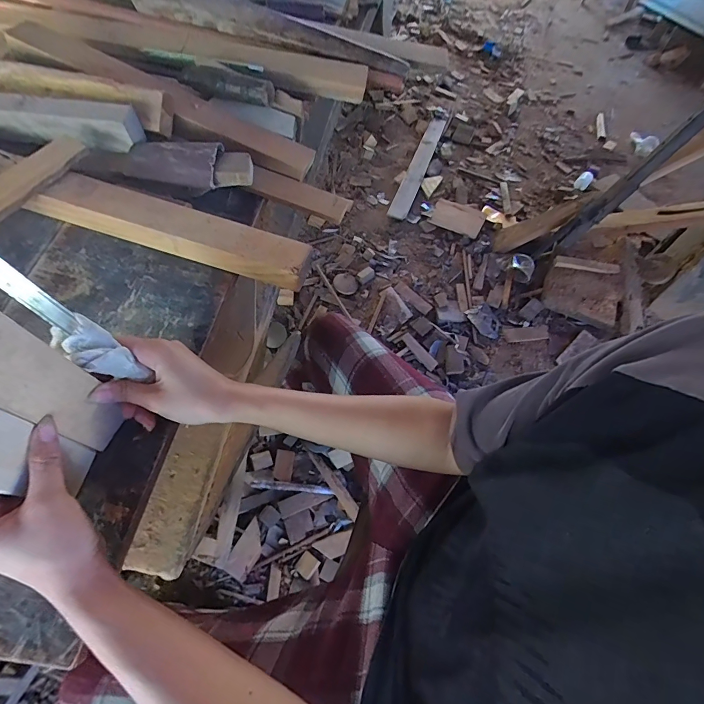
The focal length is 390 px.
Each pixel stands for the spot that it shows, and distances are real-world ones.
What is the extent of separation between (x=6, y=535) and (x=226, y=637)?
285mm

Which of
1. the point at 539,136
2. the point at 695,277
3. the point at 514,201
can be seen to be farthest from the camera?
the point at 539,136

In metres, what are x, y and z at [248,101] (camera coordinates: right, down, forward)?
(-0.140, -0.339, 0.524)

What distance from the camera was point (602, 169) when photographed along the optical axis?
1.77 meters

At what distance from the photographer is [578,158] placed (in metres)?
1.80

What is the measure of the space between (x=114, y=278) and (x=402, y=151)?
1.57 metres

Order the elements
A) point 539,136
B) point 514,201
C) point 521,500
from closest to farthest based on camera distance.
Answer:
1. point 521,500
2. point 514,201
3. point 539,136

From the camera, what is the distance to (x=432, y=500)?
46.2 centimetres

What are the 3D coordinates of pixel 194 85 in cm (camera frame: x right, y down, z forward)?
(-21.7, -36.7, 53.1)

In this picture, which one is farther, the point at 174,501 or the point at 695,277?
the point at 695,277

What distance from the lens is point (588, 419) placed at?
24.0cm

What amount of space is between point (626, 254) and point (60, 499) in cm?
163.9

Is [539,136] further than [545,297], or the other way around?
[539,136]

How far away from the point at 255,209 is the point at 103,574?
41.3 centimetres

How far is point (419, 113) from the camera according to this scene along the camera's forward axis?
1.80 metres

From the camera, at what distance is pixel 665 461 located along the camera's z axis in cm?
19.3

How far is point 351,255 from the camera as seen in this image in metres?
1.39

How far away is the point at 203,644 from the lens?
0.961 feet

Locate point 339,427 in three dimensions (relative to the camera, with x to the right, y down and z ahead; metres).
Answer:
(-0.012, 0.075, 0.384)

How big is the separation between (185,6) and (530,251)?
1194mm

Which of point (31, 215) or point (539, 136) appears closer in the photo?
point (31, 215)

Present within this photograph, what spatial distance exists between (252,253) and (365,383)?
0.26 meters

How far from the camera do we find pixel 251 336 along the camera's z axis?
524 millimetres
